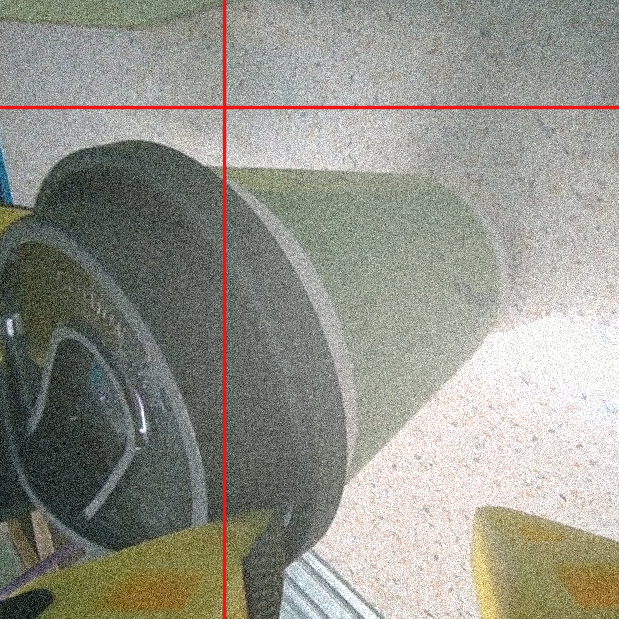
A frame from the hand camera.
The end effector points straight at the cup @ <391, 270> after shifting 0.4 centimetres to the right and 3.5 centimetres up.
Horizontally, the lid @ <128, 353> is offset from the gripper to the left.
